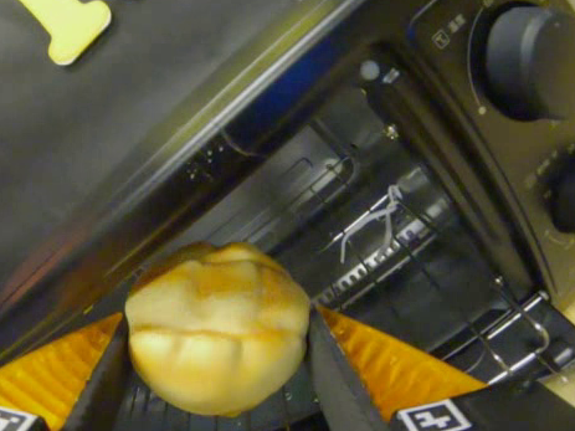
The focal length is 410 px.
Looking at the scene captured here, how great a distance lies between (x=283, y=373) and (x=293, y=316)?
0.075ft

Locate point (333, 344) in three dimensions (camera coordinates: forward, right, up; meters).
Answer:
(0.125, 0.016, -0.048)

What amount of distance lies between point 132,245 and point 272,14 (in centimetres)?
45.0

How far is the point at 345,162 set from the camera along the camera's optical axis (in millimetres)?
300

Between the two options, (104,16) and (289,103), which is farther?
(104,16)

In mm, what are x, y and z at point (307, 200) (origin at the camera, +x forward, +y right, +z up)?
(318, 16, 13)

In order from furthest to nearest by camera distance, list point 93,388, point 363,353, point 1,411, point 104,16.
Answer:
point 104,16
point 363,353
point 93,388
point 1,411

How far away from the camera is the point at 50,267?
0.308ft

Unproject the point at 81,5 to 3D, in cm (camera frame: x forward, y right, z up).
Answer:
(42.2, -26.8, 31.9)

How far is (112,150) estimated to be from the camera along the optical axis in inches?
18.82

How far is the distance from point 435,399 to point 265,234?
24.7 cm

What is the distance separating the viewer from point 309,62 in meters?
0.076

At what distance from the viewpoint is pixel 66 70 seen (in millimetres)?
444

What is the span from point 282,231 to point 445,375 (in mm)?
229

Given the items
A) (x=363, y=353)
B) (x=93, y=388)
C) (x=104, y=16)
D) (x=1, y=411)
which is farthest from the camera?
(x=104, y=16)

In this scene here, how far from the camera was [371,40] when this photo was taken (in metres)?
0.076

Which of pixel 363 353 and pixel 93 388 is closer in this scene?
pixel 93 388

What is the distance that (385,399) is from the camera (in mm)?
94

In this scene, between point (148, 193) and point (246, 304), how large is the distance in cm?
6.1

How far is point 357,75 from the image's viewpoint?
80 millimetres

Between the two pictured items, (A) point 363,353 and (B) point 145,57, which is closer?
(A) point 363,353

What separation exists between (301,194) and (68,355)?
0.775 ft

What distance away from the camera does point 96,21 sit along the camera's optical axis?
0.430m
